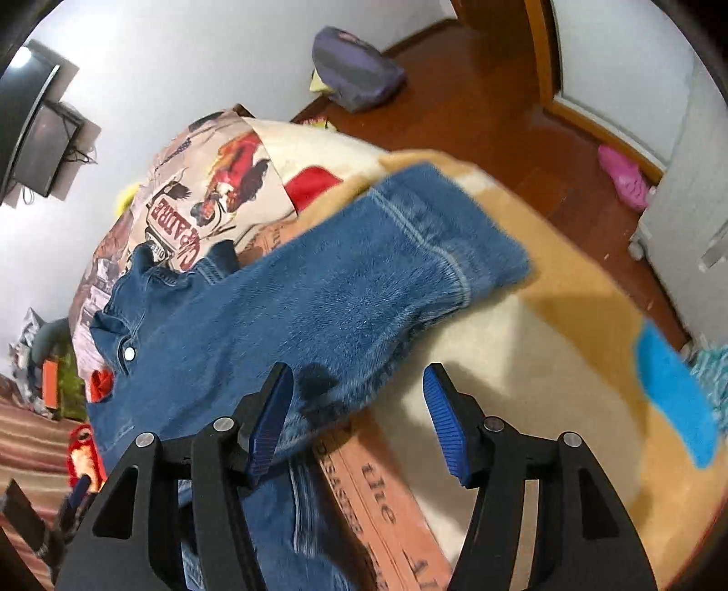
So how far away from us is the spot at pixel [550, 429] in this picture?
Close to 93 millimetres.
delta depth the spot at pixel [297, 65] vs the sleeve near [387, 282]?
Around 837 millimetres, I think.
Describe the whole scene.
A blue denim garment with a white button is spread across a bed covered in patterned bedding with printed lettering, and the two black fingers of a gripper reach in from the bottom of the view. Beyond the bed are a reddish-brown floor, a pale wall with a grey and purplish bag-like item at its foot, and a pink shoe near a white door. Dark screen-like objects are on the wall at the upper left, and a jumble of colourful items sits at the left edge.
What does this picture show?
A two-fingered black gripper is held over a blue denim garment lying on a bed with patterned, multicoloured bedding.
